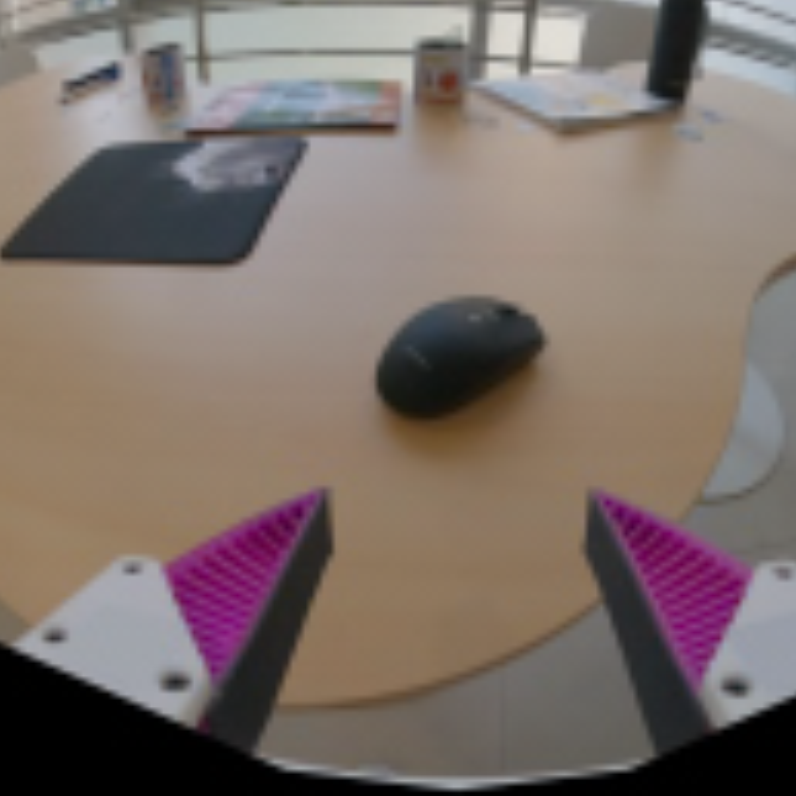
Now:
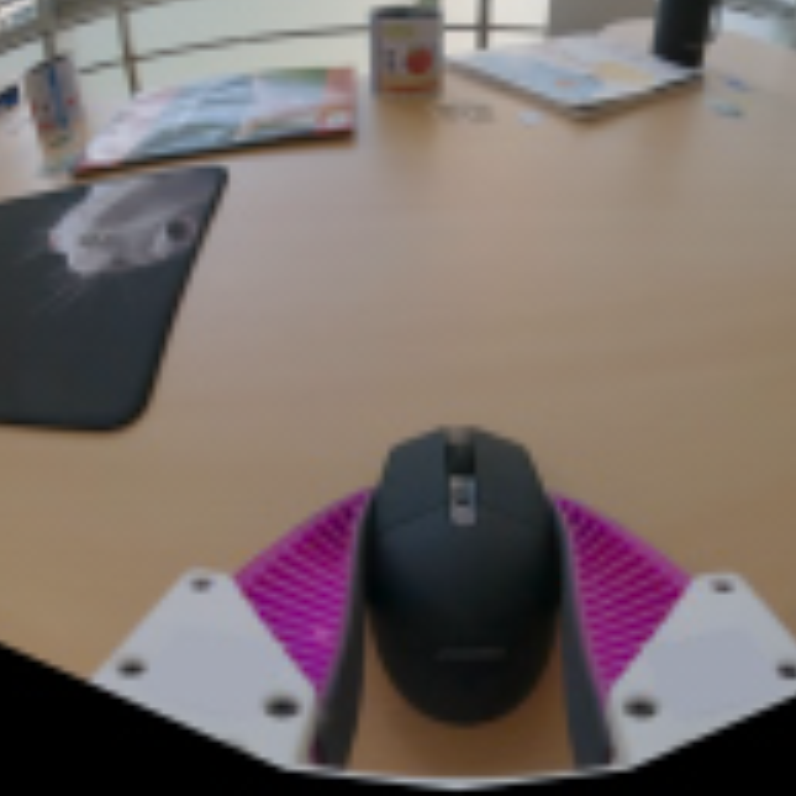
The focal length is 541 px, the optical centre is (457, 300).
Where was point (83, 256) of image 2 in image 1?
[202, 180]
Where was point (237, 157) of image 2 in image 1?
[312, 134]
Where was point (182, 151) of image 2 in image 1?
[271, 126]
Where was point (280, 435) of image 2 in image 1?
[330, 271]
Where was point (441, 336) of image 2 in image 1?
[433, 236]
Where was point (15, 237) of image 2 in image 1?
[142, 165]
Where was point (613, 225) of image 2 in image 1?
[562, 194]
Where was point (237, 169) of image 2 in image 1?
[314, 142]
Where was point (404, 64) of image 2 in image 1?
[437, 83]
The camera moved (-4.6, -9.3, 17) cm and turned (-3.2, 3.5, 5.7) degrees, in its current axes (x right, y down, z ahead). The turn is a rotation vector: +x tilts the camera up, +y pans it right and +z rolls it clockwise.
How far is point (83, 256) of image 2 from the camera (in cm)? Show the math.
In image 1: (202, 180)
Lens distortion: too large to triangulate
Depth by eye ≈ 30.9 cm
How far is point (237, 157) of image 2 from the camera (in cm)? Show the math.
In image 1: (312, 134)
Lens distortion: too large to triangulate
Depth by eye ≈ 41.3 cm
